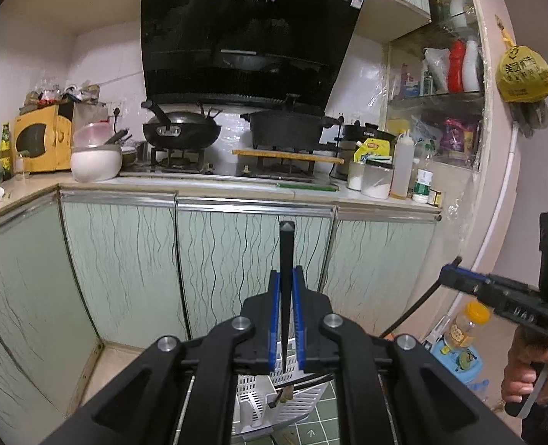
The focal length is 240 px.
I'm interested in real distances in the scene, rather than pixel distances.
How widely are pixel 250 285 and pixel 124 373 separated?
687 mm

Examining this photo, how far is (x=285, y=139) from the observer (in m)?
0.804

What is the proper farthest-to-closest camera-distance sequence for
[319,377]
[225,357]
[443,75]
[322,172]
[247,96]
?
1. [322,172]
2. [247,96]
3. [443,75]
4. [319,377]
5. [225,357]

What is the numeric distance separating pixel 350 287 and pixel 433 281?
35.1 cm

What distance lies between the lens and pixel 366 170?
2.427 ft

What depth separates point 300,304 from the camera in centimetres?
9.0

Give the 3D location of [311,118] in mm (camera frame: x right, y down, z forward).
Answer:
(133, -379, 790)

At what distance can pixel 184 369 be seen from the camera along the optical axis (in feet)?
0.213

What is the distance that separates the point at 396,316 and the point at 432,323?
7.28 inches

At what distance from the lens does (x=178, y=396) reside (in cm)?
5.6

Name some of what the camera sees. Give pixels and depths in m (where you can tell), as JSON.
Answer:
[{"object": "cluttered counter", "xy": [208, 184], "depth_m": 0.631}, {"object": "blue container", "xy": [454, 360], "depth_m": 0.607}, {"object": "green checked mat", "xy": [322, 440]}, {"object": "black chopstick", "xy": [286, 248]}, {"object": "white slotted utensil basket", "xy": [307, 403], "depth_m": 0.286}]

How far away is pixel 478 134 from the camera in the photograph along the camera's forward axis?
1.714 ft

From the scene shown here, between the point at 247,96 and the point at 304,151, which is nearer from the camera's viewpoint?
the point at 304,151

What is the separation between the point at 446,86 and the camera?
64.9 centimetres

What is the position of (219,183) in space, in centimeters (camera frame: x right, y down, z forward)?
(-15.3, -10.8, 64.1)

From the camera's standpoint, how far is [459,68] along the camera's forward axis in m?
0.551

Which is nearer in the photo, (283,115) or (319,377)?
(319,377)

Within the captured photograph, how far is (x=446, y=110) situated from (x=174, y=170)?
1082 millimetres
